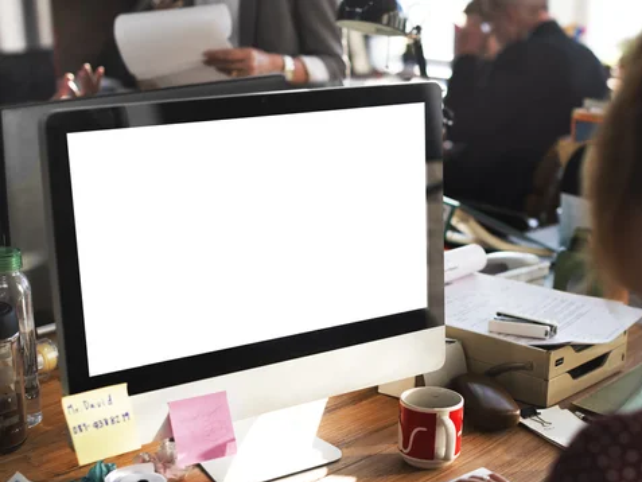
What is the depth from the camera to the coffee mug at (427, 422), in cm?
126.1
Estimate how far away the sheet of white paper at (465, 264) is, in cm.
177.1
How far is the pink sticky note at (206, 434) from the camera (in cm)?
117.2
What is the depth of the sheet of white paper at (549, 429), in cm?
141.0
